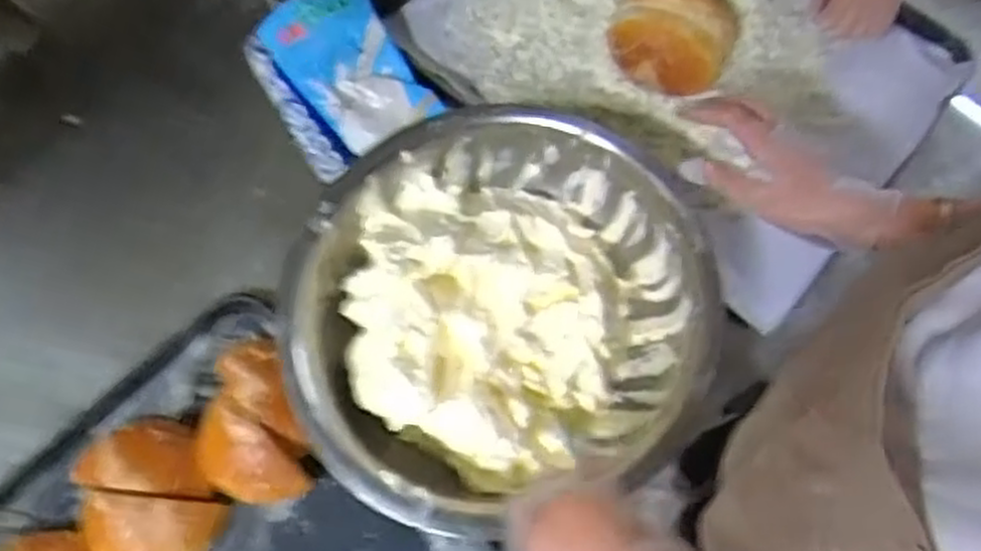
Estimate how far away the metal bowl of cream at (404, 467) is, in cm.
71.1
